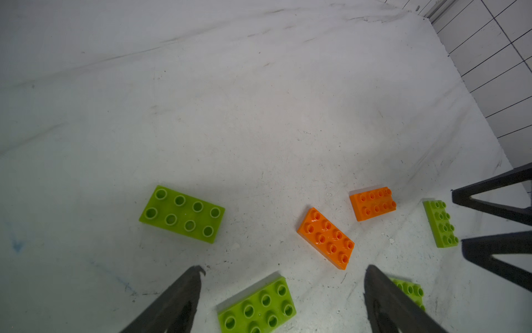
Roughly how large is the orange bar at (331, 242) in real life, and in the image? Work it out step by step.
True size ~ 6.3 cm
Edge pixels: (304, 218), (349, 259)
Apparent size = sqrt((349 - 304)**2 + (259 - 218)**2) = 61 px
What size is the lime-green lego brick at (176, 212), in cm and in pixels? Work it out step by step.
True size ~ 6.2 cm
Edge pixels: (148, 202), (218, 227)
Apparent size = sqrt((218 - 148)**2 + (227 - 202)**2) = 74 px
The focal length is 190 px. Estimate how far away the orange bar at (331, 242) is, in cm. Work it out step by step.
Depth = focal length * true size / apparent size = 190 * 6.3 / 61 = 19.6 cm
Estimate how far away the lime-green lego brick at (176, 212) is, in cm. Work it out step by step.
Depth = focal length * true size / apparent size = 190 * 6.2 / 74 = 15.9 cm
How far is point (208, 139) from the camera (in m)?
0.204
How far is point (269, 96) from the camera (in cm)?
25.4
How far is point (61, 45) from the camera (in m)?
0.184
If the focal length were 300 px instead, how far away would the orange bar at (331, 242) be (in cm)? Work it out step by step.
Depth = focal length * true size / apparent size = 300 * 6.3 / 61 = 31.0 cm
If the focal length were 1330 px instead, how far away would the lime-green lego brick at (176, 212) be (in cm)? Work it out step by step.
Depth = focal length * true size / apparent size = 1330 * 6.2 / 74 = 111.4 cm
